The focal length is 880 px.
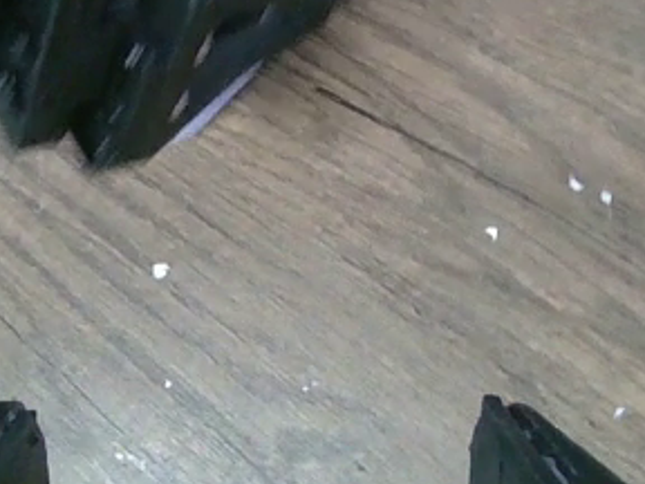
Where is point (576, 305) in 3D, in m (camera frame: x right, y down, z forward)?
(0.064, 0.015, 0.230)

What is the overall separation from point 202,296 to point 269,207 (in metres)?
0.035

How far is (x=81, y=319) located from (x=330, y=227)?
9.2cm

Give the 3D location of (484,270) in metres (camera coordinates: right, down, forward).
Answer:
(0.043, 0.007, 0.240)

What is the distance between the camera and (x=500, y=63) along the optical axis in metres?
0.246

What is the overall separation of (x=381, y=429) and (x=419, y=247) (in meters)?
0.050

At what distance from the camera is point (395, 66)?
259mm

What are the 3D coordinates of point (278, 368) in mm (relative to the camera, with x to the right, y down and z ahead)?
(-13, 36, 259)

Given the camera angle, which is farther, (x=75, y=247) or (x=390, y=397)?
(x=75, y=247)

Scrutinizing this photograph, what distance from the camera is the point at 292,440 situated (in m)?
0.254

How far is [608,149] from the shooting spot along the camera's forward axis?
232 millimetres

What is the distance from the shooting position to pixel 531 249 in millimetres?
236

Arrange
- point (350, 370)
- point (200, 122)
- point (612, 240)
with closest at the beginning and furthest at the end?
point (612, 240) < point (350, 370) < point (200, 122)

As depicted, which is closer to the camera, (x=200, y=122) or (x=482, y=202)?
(x=482, y=202)

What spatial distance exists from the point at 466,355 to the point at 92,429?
122mm

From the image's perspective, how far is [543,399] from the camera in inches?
9.05

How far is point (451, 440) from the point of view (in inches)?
9.34

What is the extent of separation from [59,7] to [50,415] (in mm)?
150

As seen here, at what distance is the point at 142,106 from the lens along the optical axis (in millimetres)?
218

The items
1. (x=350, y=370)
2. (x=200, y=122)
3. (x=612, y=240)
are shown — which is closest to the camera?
(x=612, y=240)

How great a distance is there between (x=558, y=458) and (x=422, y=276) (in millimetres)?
164

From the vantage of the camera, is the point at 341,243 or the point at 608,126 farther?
the point at 341,243

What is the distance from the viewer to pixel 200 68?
0.779ft
